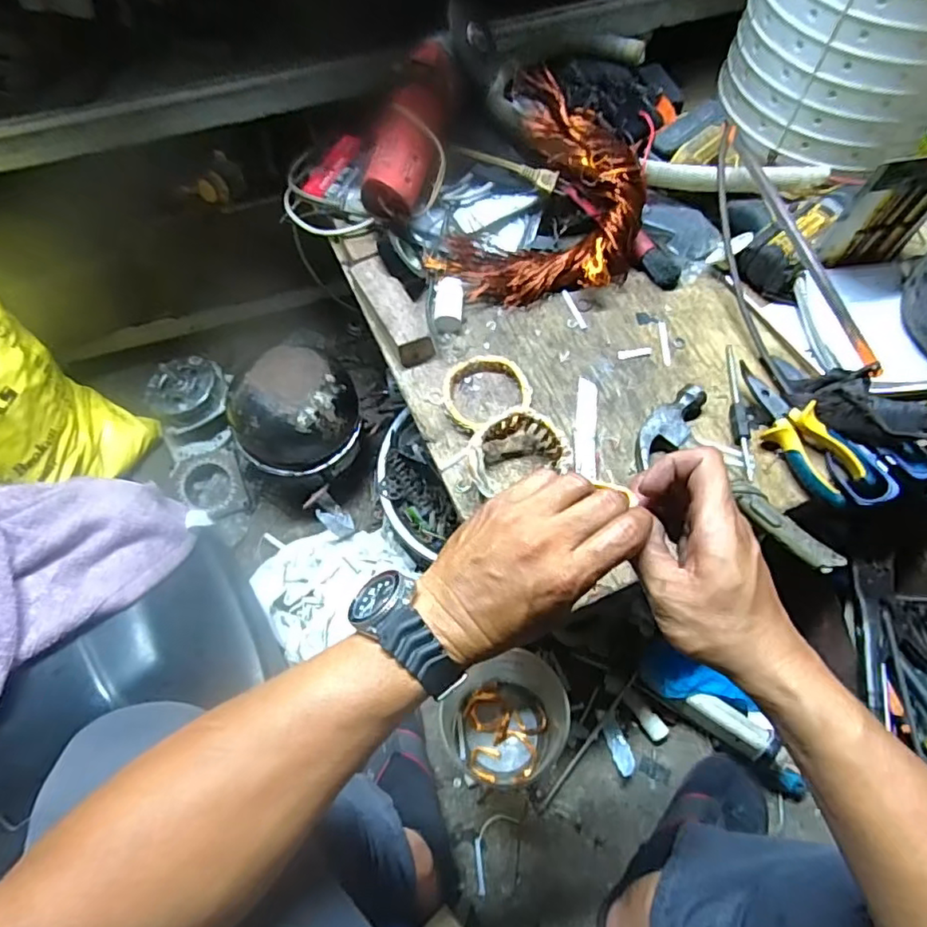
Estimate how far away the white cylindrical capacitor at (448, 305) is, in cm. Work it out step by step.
Edges: (450, 276), (446, 334)
Physical size across the line of sight: about 6.3 cm
Apparent size = sqrt((450 - 446)^2 + (334 - 276)^2) = 58 px
Focal length: about 580 px
Depth = focal length * physical size / apparent size = 580 * 6.3 / 58 = 63.0 cm
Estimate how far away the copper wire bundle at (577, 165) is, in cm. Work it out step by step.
Edges: (592, 110), (495, 304)
Physical size across the line of sight: about 23.0 cm
Apparent size = sqrt((592 - 495)^2 + (304 - 110)^2) = 217 px
Depth = focal length * physical size / apparent size = 580 * 23.0 / 217 = 61.5 cm
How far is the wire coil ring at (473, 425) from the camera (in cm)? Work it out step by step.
Edges: (445, 409), (523, 372)
Physical size across the line of sight: about 8.8 cm
Apparent size = sqrt((523 - 445)^2 + (409 - 372)^2) = 86 px
Depth = focal length * physical size / apparent size = 580 * 8.8 / 86 = 59.3 cm
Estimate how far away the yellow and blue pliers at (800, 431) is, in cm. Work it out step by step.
Edges: (740, 362), (863, 478)
Physical size across the line of sight: about 15.9 cm
Apparent size = sqrt((863 - 740)^2 + (478 - 362)^2) = 169 px
Depth = focal length * physical size / apparent size = 580 * 15.9 / 169 = 54.6 cm
